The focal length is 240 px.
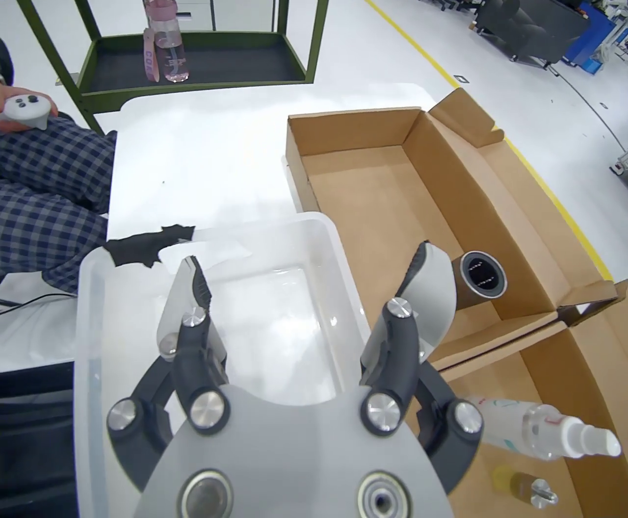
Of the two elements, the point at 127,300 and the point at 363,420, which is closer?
the point at 363,420

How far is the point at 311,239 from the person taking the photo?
0.772 ft

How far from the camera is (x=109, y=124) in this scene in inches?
24.77

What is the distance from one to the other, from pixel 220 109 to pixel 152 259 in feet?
1.06

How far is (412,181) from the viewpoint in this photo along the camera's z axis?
1.193 feet

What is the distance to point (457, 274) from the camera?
0.23m

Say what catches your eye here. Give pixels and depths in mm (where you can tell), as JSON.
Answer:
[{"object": "clear plastic bin", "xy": [334, 236]}, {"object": "dark hollow cylinder", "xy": [478, 281]}, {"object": "white spray bottle", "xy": [530, 428], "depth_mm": 149}]

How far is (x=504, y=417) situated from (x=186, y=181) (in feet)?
1.40

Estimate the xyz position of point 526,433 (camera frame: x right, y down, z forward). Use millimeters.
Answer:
(161, 133, 150)

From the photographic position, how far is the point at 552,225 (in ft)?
1.23

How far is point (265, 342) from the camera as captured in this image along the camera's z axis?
0.25 m

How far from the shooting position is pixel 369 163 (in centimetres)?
37.0

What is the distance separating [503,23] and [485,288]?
3.96 m

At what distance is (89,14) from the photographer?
0.62 meters

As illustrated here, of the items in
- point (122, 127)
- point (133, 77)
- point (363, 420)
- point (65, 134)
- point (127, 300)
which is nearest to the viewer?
point (363, 420)

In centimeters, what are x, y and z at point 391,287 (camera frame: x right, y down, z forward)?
(10.5, 4.6, 28.5)

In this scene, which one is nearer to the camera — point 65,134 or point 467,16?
point 65,134

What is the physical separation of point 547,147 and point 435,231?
2333mm
